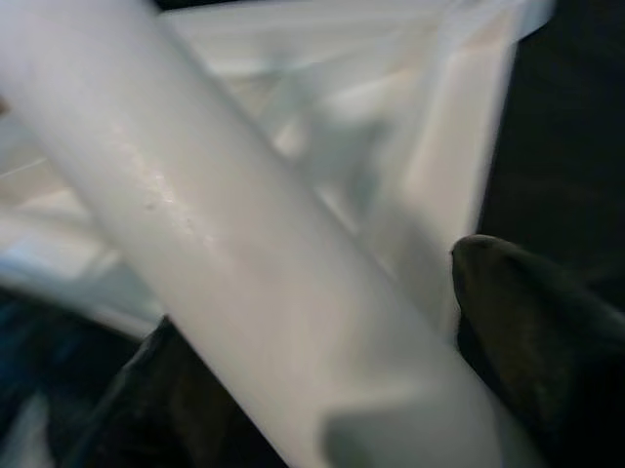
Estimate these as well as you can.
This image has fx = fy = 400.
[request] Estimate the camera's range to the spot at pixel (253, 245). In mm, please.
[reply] The spot at pixel (253, 245) sits about 66 mm away.
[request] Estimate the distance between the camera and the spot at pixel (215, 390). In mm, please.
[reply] Depth: 68 mm.
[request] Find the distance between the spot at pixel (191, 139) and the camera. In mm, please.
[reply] It's roughly 71 mm from the lens.
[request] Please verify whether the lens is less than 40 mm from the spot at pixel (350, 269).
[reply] no
